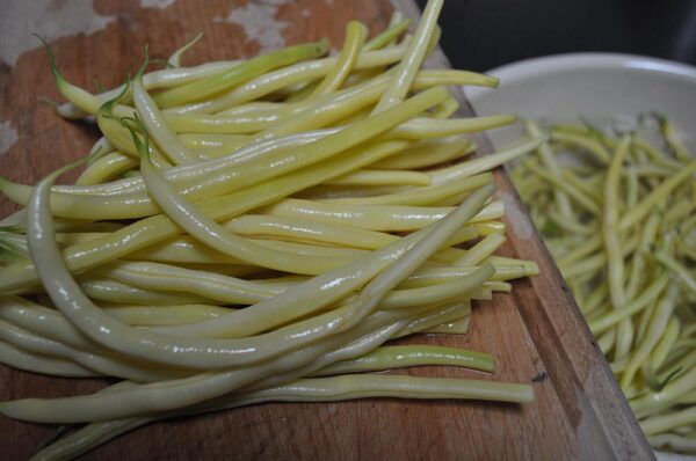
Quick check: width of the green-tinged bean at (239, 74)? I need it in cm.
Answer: ~0.7cm
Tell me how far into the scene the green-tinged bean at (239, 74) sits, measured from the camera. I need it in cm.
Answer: ~34.5cm
